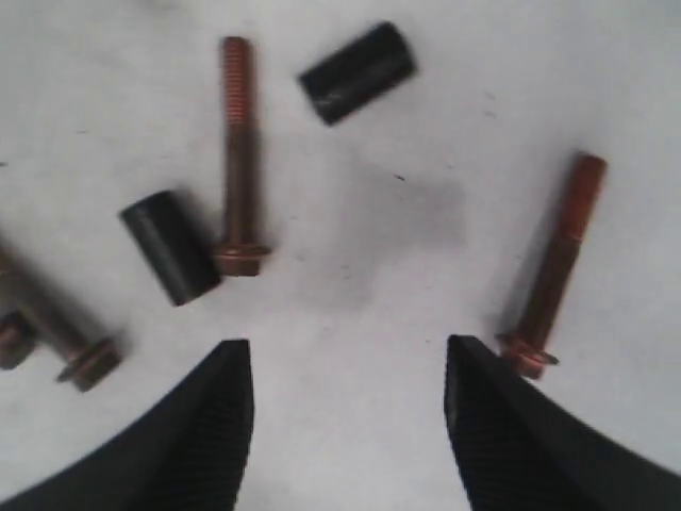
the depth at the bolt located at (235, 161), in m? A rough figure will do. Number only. 0.17
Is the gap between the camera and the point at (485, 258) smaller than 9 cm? No.
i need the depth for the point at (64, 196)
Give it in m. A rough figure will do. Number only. 0.17
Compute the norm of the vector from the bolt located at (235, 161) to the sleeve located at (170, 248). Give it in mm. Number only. 34
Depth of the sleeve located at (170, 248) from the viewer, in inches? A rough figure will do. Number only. 6
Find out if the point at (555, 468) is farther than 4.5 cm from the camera Yes.
